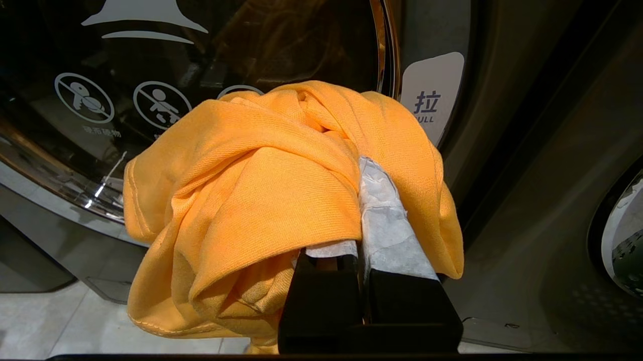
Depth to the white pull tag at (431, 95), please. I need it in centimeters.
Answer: 27.4 cm.
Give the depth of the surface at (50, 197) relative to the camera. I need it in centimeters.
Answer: 38.5 cm.
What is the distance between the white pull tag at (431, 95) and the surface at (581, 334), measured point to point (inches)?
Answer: 23.0 in.
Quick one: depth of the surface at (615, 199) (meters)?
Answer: 0.322 m.
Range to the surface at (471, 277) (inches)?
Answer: 19.7 in.
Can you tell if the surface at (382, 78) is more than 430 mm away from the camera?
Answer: No.
